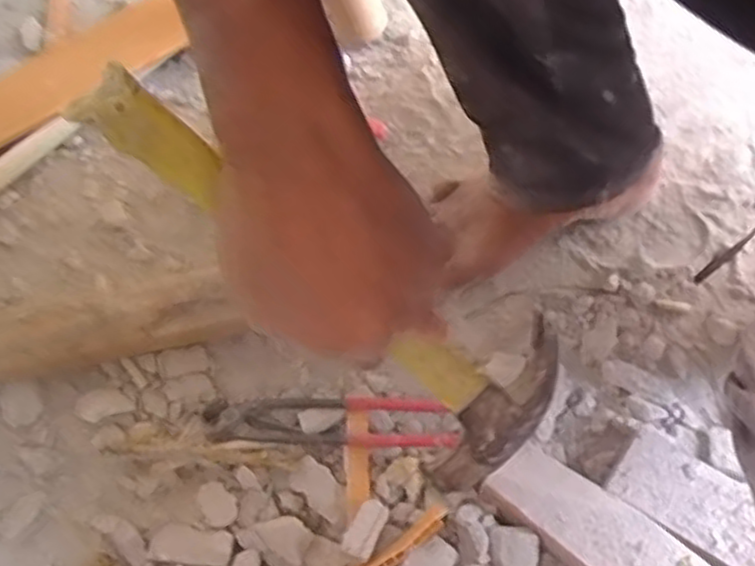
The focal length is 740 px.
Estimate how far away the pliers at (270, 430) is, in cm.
55.7
